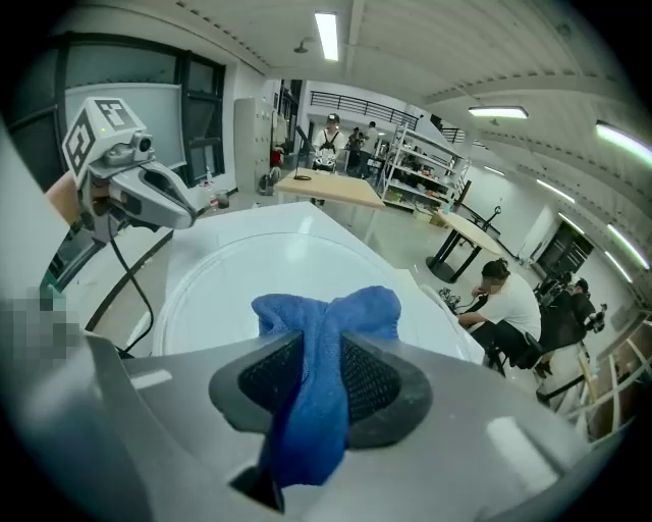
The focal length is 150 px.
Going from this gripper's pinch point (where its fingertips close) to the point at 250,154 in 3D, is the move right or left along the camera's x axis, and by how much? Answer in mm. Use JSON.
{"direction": "left", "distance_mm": 1385}

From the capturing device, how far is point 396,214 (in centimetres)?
325.6

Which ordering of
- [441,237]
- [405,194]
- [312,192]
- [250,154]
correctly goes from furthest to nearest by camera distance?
1. [405,194]
2. [441,237]
3. [250,154]
4. [312,192]

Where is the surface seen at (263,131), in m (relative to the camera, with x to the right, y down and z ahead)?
(-1.200, -2.409, 2.362)

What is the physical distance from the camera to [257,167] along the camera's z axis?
2.656 m

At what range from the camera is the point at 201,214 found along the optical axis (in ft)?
6.836

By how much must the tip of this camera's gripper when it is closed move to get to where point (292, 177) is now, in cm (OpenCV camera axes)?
(-33.2, -86.1, 137.3)

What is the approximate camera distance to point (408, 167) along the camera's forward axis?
310.5 cm

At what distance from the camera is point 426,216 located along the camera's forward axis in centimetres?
333.6

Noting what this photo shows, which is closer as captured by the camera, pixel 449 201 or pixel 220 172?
pixel 220 172

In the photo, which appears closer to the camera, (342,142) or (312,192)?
(312,192)

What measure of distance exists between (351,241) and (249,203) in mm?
2808

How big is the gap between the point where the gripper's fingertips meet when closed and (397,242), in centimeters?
254.7

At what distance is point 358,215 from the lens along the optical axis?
279.2 cm

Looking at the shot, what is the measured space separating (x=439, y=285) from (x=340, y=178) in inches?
73.18

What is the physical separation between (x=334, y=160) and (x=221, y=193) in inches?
73.84

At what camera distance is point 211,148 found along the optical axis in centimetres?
215.0

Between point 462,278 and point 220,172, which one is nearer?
point 462,278

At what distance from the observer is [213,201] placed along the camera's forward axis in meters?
2.011

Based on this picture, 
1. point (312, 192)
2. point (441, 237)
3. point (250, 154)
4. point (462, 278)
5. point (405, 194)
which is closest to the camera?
point (312, 192)

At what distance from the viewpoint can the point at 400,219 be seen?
3092mm

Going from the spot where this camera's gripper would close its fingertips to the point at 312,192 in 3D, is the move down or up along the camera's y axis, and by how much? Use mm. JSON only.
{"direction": "up", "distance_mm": 601}

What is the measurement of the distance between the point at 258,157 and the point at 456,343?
3.487 metres

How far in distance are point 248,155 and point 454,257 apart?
427.8cm

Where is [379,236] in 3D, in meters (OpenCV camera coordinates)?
(0.871, -0.312, 2.375)

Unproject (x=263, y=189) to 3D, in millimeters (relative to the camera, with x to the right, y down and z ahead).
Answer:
(-1208, -1292, 2729)

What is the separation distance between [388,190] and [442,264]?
2197 mm
